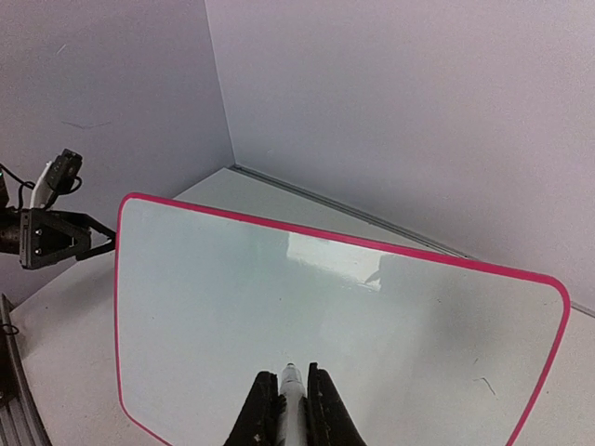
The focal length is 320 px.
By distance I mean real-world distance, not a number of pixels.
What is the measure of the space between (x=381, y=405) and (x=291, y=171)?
0.65m

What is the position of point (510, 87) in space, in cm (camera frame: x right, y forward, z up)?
(31.2, 35.2, 19.2)

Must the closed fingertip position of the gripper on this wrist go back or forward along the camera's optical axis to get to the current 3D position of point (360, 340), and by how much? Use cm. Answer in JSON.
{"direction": "forward", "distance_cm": 12.4}

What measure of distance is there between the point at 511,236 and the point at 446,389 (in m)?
0.40

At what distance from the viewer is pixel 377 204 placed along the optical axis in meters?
0.66

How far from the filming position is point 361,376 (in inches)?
8.56

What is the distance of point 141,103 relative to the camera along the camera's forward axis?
26.09 inches

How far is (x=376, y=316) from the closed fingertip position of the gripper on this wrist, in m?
0.13

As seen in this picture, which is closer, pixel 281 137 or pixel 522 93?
pixel 522 93

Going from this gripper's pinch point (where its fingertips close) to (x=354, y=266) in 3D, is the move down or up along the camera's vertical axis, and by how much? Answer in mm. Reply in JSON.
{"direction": "up", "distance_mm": 21}

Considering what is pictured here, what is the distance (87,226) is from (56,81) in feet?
1.21

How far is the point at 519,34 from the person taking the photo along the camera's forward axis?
0.984 ft

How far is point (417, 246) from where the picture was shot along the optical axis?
0.58 metres

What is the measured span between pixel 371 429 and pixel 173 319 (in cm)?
20.7

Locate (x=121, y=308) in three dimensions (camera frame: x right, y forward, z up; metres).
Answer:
(-0.193, 0.323, -0.097)

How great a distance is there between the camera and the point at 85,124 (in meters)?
0.58

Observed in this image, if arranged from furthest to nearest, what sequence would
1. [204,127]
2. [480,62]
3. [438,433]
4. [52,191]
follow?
[204,127] → [480,62] → [52,191] → [438,433]

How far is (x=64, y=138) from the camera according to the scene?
21.74 inches

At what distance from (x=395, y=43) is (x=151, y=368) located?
56.7cm

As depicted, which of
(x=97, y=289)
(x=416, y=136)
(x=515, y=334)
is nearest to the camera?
(x=515, y=334)

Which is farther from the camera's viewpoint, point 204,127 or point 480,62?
point 204,127

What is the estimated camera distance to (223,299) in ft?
0.87

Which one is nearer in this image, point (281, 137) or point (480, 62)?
point (480, 62)

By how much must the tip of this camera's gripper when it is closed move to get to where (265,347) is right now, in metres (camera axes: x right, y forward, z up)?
(-0.023, 0.156, -0.051)

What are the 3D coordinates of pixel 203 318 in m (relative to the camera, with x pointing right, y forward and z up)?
(-0.079, 0.274, -0.086)

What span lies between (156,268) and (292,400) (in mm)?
254

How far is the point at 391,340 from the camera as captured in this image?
8.22 inches
